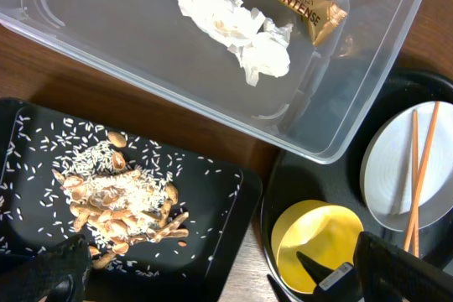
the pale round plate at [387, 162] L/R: right
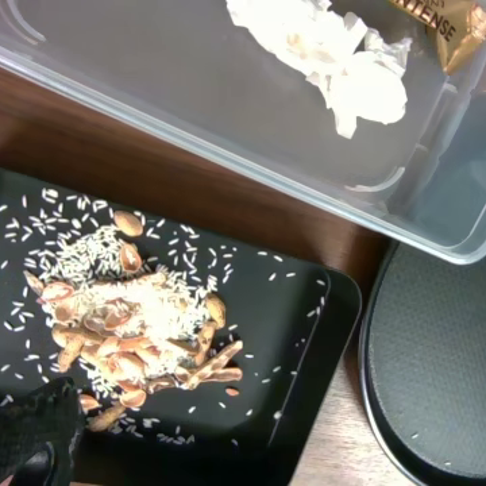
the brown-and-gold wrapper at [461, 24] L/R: right
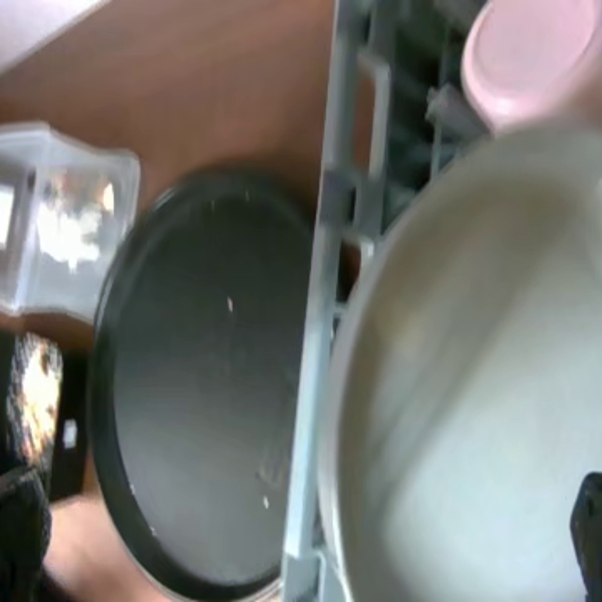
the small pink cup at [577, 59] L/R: right
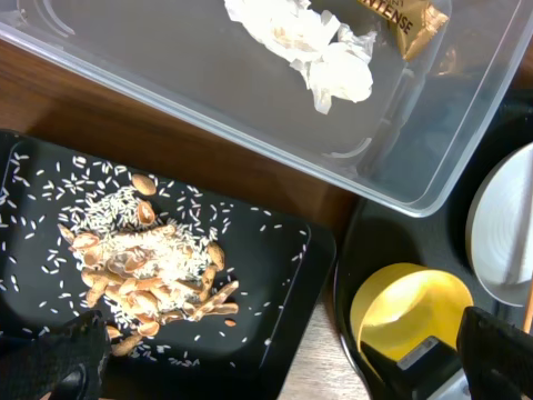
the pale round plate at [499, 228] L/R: right
